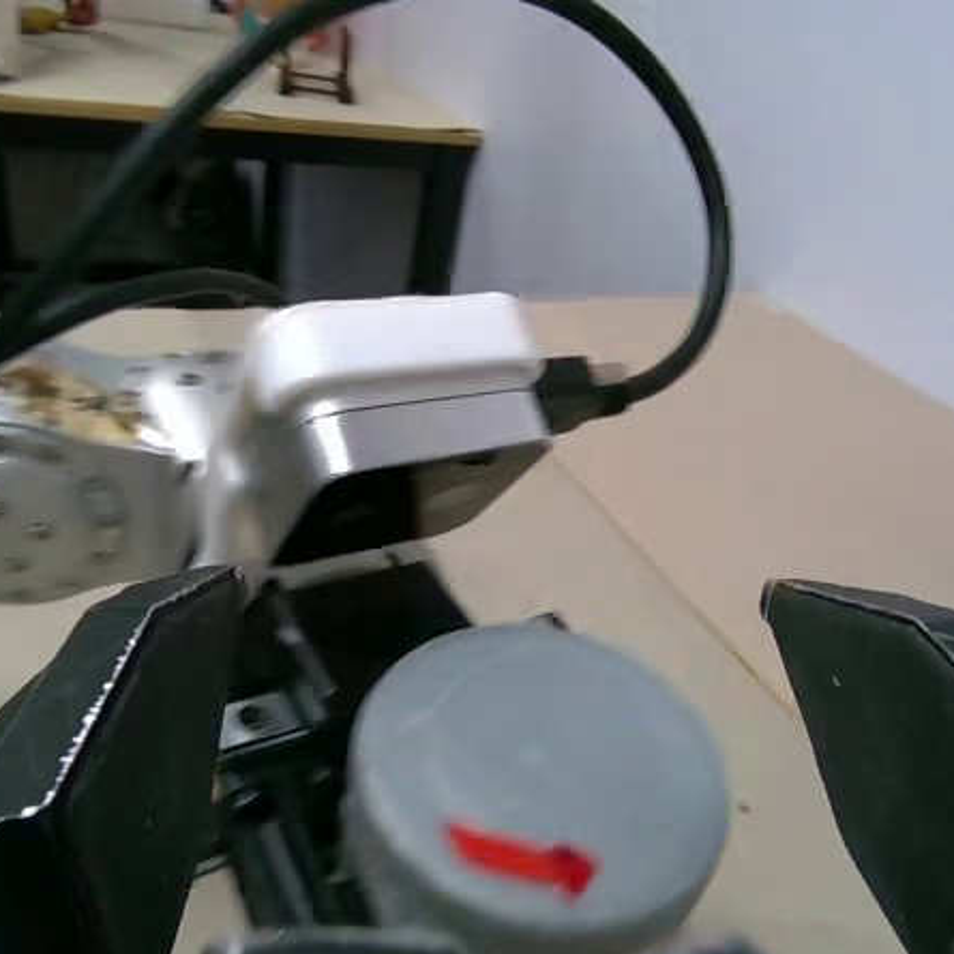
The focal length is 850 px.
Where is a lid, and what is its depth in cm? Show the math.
Position in the image: (537, 794)
Edges: (364, 700), (690, 910)
Size in the image = sqrt((690 - 364)**2 + (910 - 700)**2) = 388 px
Actual size ~ 4.7 cm
Depth = focal length * actual size / size in the image = 850 * 4.7 / 388 = 10.3 cm
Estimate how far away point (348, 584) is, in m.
0.17
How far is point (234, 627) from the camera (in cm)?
10.1
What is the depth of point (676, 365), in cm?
18.4
